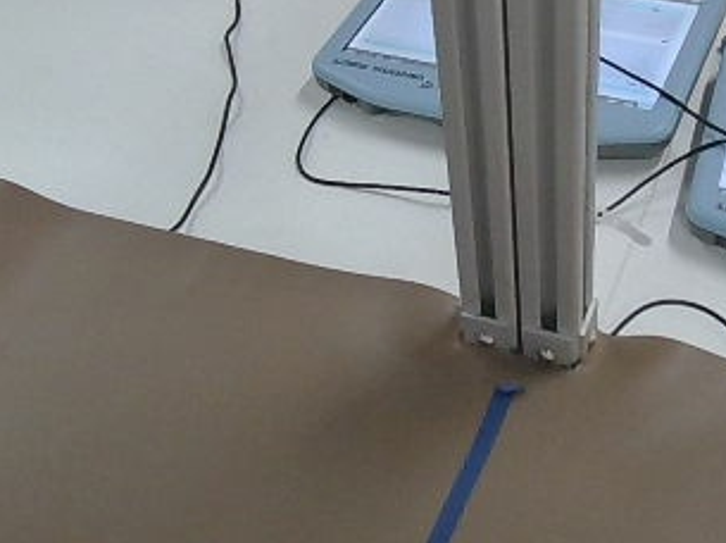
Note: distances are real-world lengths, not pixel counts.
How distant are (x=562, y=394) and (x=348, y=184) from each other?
13.26 inches

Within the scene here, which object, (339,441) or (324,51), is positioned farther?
(324,51)

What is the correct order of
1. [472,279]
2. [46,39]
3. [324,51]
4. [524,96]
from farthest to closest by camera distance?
[46,39], [324,51], [472,279], [524,96]

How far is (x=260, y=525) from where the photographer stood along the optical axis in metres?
0.52

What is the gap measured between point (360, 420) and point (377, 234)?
260mm

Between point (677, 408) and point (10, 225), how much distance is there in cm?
41.0

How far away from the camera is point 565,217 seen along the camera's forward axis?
1.587ft

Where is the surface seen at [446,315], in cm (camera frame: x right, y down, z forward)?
(4.5, 2.4, 59.1)

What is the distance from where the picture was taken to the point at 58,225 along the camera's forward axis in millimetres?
687

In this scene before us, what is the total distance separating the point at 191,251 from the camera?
0.66 m

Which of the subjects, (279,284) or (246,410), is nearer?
(246,410)

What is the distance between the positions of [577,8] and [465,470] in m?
0.23

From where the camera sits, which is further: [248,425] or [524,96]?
[248,425]

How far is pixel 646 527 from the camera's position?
48.9cm

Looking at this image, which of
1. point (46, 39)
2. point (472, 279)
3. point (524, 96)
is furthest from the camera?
point (46, 39)

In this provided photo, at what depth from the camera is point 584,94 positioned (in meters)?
0.44

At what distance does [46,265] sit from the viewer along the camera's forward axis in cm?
66.4

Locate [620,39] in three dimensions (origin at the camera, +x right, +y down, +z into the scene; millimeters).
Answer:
(206, -187, 869)

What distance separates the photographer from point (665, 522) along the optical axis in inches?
19.25

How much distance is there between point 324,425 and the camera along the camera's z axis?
0.56 m

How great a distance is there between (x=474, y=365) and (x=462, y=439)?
0.04 meters

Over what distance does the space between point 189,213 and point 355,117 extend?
15.6 centimetres

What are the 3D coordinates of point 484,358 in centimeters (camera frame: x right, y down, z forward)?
(6.3, 4.5, 56.7)
